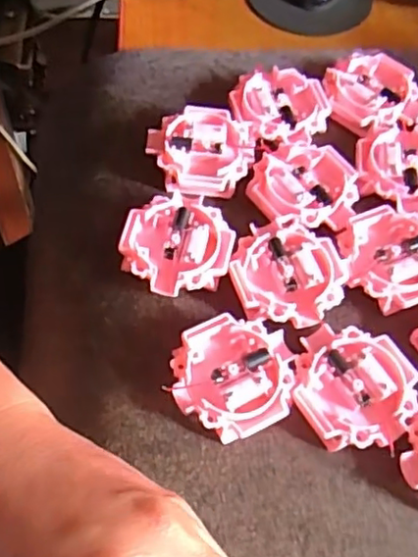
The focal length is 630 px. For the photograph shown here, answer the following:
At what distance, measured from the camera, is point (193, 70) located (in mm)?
381

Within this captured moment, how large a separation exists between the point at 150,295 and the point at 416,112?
18.8 centimetres

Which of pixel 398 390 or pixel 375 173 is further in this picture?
pixel 375 173

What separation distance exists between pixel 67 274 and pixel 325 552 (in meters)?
0.174

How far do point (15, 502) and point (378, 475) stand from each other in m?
0.157

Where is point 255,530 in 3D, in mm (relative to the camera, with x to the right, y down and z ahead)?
(19, 102, 254)

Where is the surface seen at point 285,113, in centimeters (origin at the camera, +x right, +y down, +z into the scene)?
(4.1, -9.0, 35.1)

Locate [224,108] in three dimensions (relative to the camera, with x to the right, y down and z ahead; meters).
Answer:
(0.008, -0.092, 0.348)

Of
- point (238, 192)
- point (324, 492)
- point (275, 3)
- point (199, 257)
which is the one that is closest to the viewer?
point (324, 492)

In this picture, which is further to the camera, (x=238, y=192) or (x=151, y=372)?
(x=238, y=192)

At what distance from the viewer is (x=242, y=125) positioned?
34.4cm

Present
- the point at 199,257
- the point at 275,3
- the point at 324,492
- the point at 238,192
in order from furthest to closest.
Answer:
the point at 275,3
the point at 238,192
the point at 199,257
the point at 324,492

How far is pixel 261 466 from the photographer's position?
267 mm

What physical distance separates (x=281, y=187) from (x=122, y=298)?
99 mm

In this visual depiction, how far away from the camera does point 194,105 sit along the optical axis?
349 mm

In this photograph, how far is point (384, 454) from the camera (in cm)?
27.4

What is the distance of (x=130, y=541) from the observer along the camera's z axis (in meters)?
0.175

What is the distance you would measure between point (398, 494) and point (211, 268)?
12.7 cm

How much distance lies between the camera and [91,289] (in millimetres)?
303

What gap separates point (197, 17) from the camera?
1.382ft

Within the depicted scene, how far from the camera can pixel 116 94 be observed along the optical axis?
0.367 meters

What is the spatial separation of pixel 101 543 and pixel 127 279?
5.89 inches

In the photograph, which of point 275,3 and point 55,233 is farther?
point 275,3
